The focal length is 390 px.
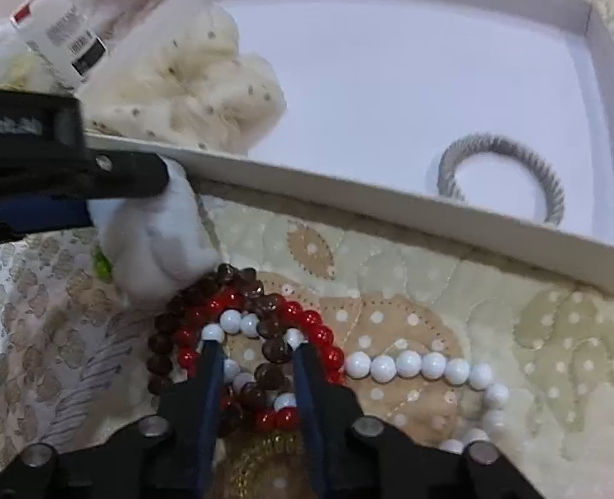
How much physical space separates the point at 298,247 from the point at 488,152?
10.1 centimetres

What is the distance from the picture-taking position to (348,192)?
5.72 inches

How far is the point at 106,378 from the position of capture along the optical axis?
154mm

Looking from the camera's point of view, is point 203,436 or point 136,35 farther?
point 136,35

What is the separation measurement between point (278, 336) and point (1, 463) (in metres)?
0.18

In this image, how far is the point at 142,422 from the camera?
7.5cm

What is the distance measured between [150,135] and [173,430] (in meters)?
0.15

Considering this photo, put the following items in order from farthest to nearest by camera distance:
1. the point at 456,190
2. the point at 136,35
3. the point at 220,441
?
1. the point at 136,35
2. the point at 456,190
3. the point at 220,441

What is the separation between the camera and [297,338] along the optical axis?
141mm

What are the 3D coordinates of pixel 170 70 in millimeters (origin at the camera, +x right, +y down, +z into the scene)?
(-79, -109, 202)

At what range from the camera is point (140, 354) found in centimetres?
15.7

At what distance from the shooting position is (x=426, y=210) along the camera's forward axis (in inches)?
5.28

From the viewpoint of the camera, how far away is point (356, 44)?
221mm

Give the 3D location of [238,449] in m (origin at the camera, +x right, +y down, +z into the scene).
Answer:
(-0.024, 0.076, 0.129)

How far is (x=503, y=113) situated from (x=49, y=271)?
27.3 cm

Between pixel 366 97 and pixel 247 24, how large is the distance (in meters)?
0.14

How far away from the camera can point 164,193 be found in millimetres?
148

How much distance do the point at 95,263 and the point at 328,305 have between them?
0.426ft

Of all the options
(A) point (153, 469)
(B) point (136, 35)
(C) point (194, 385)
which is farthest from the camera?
(B) point (136, 35)

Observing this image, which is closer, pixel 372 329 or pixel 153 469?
pixel 153 469

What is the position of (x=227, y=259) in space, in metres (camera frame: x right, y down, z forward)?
(-0.036, 0.005, 0.171)

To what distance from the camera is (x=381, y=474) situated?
0.213 ft

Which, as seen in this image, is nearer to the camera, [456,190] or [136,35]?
[456,190]
